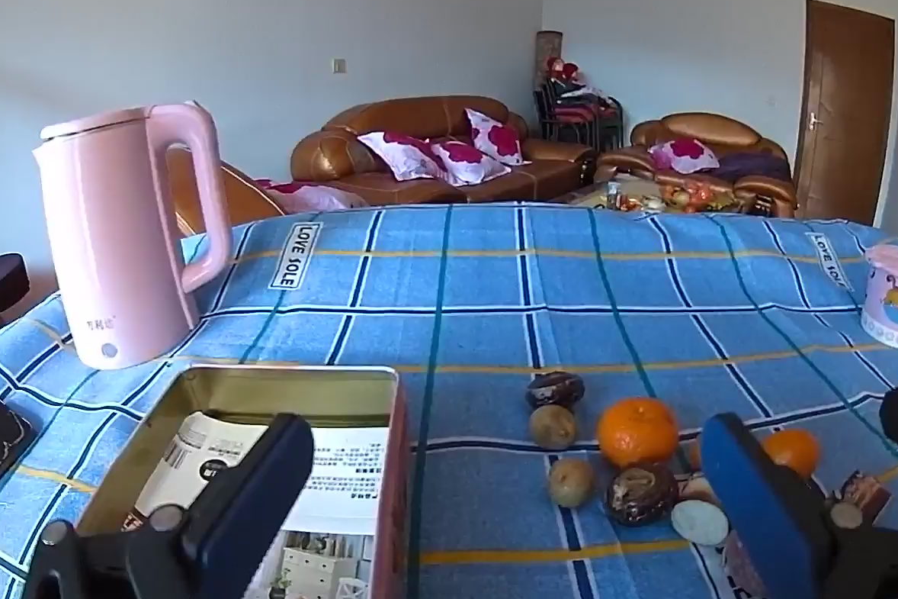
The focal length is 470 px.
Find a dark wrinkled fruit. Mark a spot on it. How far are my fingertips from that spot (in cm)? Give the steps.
Where the fingertips would meet: at (504, 405), depth ≈ 13.1 cm
Dark wrinkled fruit: at (550, 388), depth ≈ 28.0 cm
Ahead = object depth - fingertip depth = 28.0 - 13.1 = 14.9 cm
Right of the fingertips ≈ 2.8 cm
Down from the fingertips ≈ 2.8 cm
Total distance = √(ahead² + right² + down²) = √(14.9² + 2.8² + 2.8²) = 15.4 cm
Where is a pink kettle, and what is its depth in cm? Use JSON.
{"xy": [126, 284], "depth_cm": 29.6}
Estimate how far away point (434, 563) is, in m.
0.189
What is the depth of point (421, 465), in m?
0.250
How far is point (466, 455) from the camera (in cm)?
25.6
